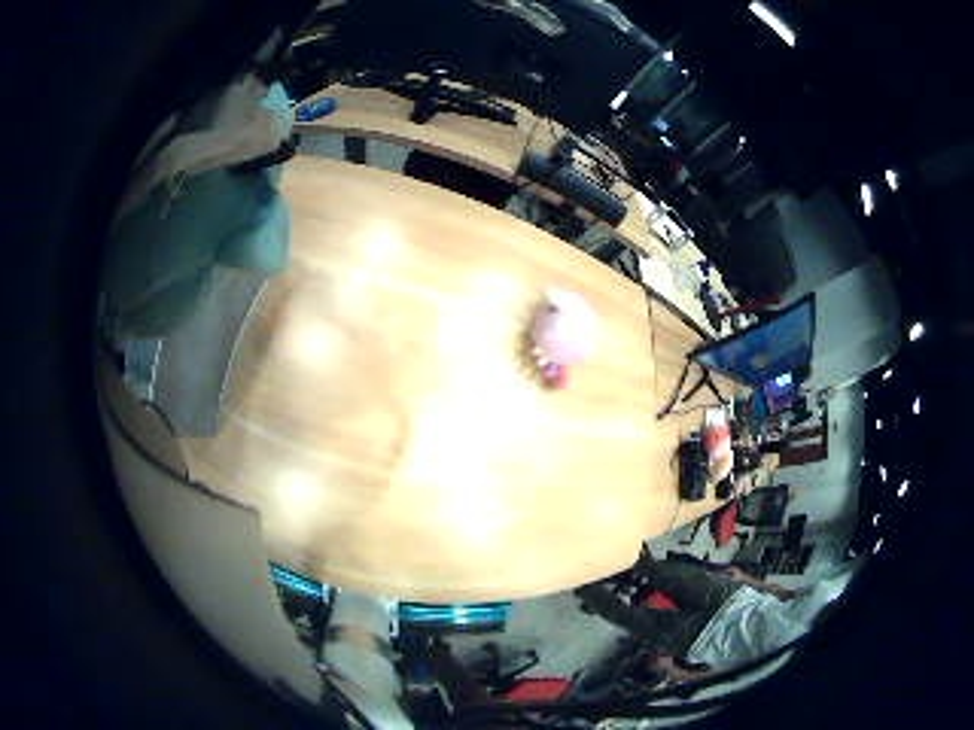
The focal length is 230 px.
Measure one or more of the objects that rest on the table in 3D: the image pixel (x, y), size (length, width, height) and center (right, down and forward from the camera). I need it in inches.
1. pink plush toy: [564, 326]; [4.8, 3.9, 3.6]; [4.3, -1.5, 14.1] in

